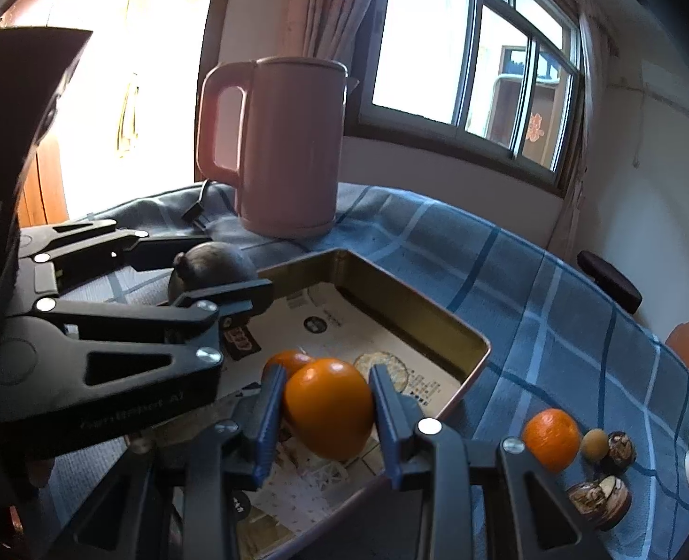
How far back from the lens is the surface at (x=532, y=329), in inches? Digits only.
10.1
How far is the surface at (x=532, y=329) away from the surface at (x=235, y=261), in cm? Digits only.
29.0
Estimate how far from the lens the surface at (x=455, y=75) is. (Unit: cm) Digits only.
110.6
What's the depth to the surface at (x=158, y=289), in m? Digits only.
0.219
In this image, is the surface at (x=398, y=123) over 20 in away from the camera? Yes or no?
yes
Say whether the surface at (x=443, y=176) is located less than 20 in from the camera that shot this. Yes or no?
no
